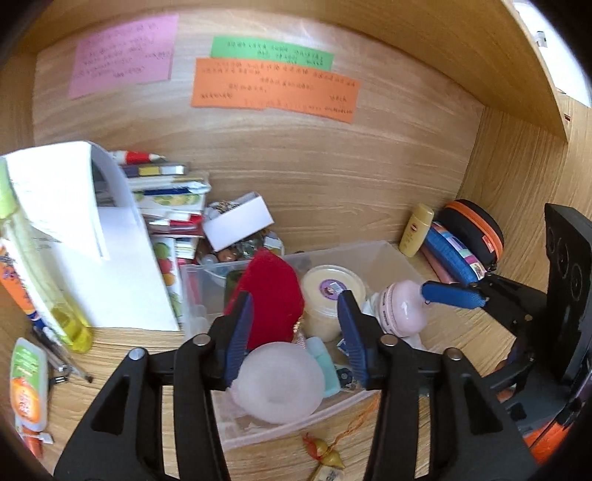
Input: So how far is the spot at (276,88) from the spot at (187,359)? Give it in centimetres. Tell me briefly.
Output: I'd say 27.3 centimetres.
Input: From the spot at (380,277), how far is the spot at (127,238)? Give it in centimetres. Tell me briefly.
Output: Straight line: 30.4 centimetres.
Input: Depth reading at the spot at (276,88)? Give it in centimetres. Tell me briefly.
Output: About 22.6 centimetres.
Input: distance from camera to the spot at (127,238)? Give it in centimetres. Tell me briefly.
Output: Estimated at 14.0 centimetres.
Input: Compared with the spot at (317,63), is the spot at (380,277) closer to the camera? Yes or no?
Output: No
